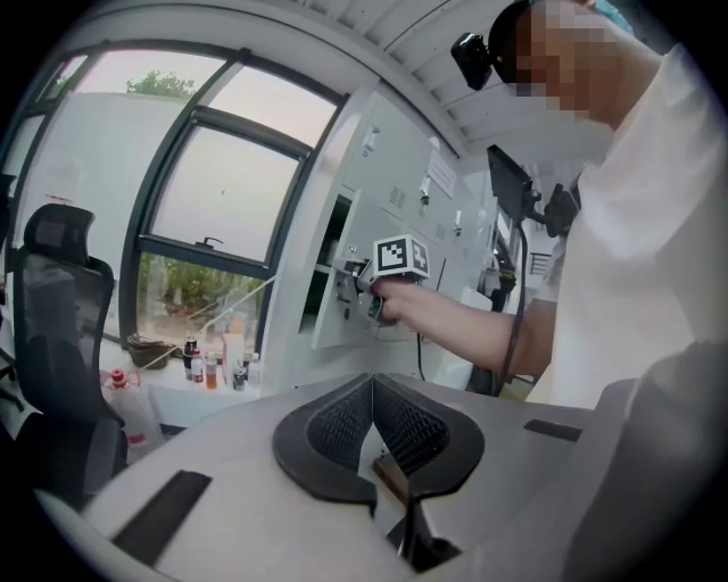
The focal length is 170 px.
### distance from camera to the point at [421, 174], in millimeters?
619mm

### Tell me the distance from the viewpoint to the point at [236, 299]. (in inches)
37.3in

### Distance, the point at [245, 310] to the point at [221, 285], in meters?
0.221m

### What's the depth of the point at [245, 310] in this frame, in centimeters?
99.1cm

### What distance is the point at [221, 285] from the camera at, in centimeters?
88.2cm

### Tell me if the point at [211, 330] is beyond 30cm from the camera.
yes

